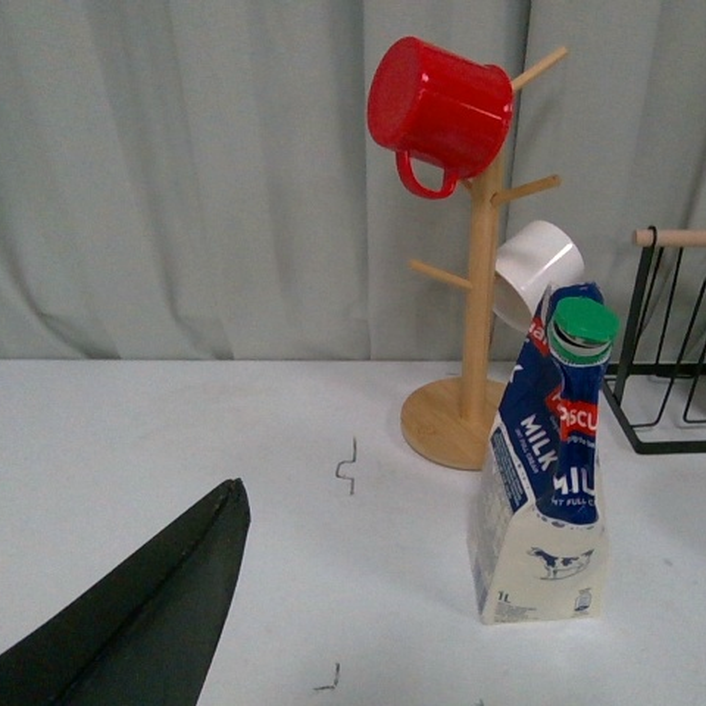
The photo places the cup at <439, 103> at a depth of 343 millimeters.
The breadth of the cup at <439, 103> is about 90 millimeters.
